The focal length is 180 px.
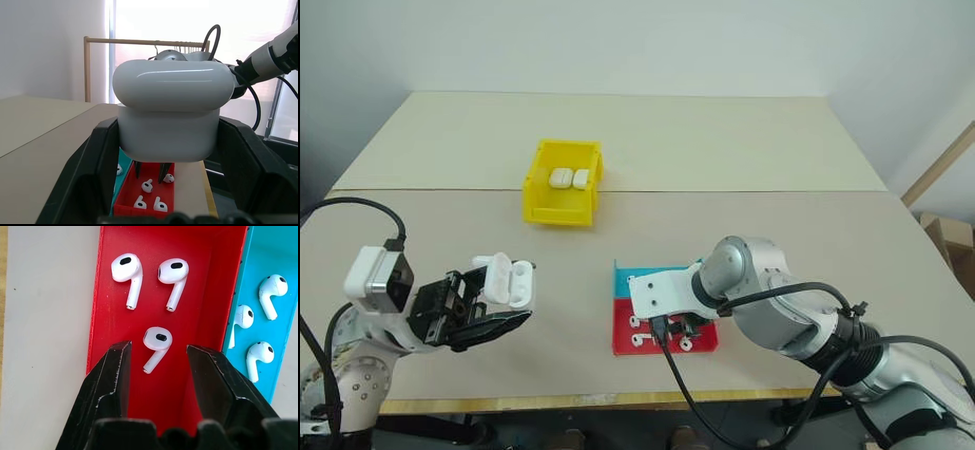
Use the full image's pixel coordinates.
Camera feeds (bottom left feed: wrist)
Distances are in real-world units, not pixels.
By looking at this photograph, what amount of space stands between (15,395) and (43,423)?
1.01 inches

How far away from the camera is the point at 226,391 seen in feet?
0.214

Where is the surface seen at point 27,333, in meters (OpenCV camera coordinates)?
(-0.073, -0.002, 0.112)

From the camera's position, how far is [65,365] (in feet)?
0.388

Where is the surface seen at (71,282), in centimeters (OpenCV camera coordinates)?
(-4.6, -3.3, 11.1)

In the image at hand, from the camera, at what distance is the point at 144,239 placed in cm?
11.1

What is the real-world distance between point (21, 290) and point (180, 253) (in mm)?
99

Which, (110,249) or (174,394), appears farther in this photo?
(174,394)

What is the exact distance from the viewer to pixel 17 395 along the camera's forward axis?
0.383 ft

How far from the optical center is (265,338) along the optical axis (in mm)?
138

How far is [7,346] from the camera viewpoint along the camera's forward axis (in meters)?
0.111

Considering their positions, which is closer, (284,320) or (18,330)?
(18,330)

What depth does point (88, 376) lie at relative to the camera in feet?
0.228

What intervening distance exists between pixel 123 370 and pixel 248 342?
4.22 inches

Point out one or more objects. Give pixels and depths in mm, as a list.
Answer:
- earbuds (155, 343): 112 mm
- red tray (205, 282): 121 mm
- adjoining blue tray (280, 253): 128 mm

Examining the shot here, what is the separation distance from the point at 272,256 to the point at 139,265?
0.317 ft

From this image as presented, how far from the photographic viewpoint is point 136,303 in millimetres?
114
